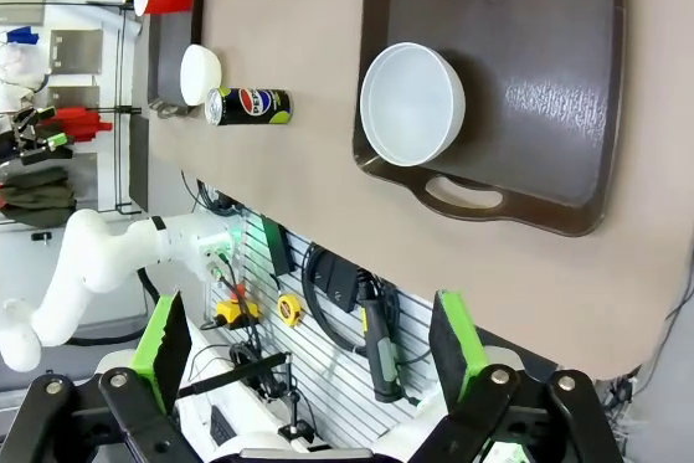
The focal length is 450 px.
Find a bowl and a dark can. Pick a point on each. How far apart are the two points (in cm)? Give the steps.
Bowl: at (411, 96), depth: about 44.9 cm
Dark can: at (229, 106), depth: about 57.7 cm
Offset across the image: about 20.8 cm
Depth offset = 57.7 - 44.9 = 12.8 cm
Distance = sqrt(offset across the image^2 + depth offset^2) = sqrt(20.8^2 + 12.8^2) = 24.4 cm
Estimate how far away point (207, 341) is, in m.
1.126
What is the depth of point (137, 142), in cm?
418.7
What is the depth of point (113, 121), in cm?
405.5
